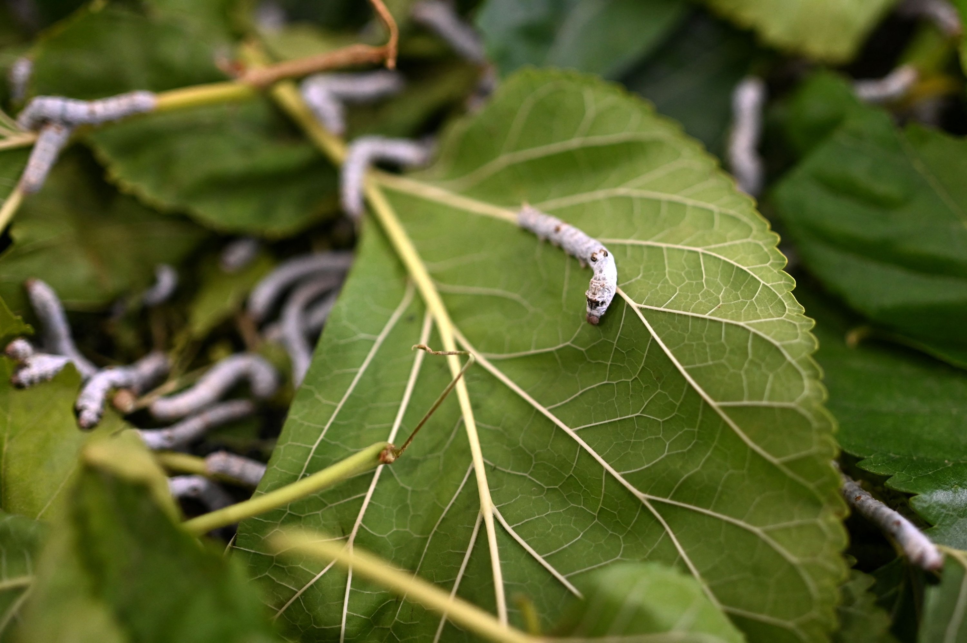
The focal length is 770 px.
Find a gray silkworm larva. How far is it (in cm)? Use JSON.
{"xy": [84, 109], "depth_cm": 20.7}
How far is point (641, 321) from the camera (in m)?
0.17
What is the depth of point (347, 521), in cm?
18.1
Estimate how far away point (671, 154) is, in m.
0.20
